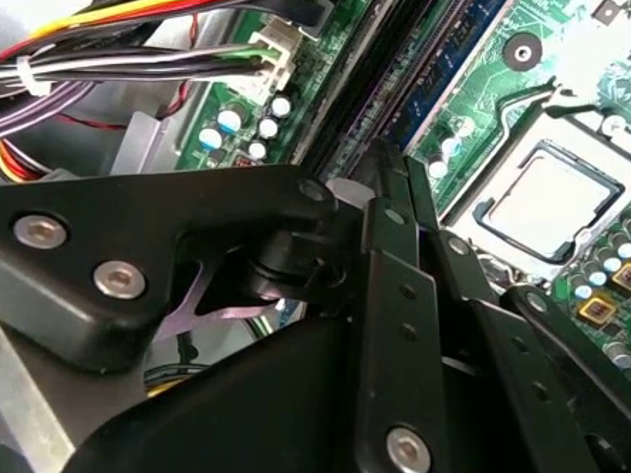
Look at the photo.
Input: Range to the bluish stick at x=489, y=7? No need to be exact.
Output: 160 millimetres or so.
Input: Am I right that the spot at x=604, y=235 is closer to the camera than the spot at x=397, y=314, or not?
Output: Nope.
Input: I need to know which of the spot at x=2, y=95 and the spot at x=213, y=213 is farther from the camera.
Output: The more distant is the spot at x=2, y=95.
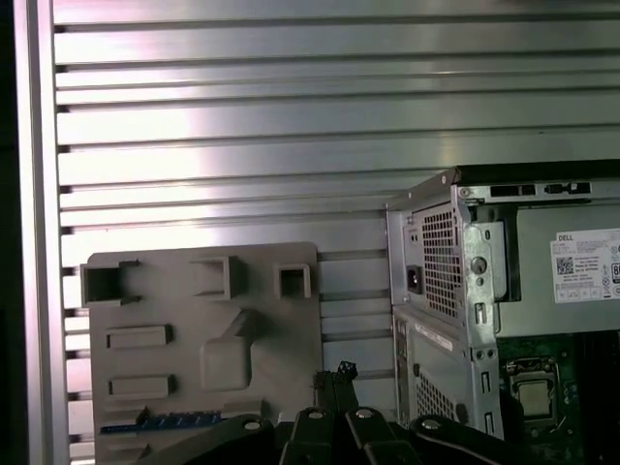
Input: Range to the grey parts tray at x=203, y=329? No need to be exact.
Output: 364 millimetres or so.
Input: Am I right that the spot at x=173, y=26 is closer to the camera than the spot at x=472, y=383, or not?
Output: Nope.
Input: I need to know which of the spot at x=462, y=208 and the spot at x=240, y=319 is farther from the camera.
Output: The more distant is the spot at x=240, y=319.
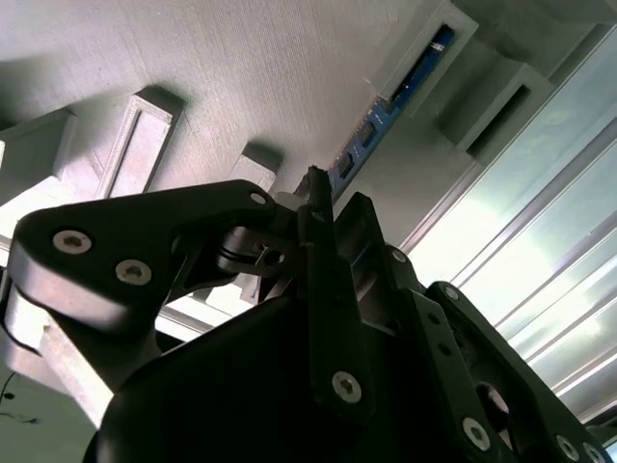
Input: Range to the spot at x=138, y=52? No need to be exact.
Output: 149 millimetres or so.
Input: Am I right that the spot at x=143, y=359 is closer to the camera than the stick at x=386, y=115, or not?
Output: Yep.
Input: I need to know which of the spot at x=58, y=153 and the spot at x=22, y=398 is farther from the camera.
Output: The more distant is the spot at x=22, y=398.
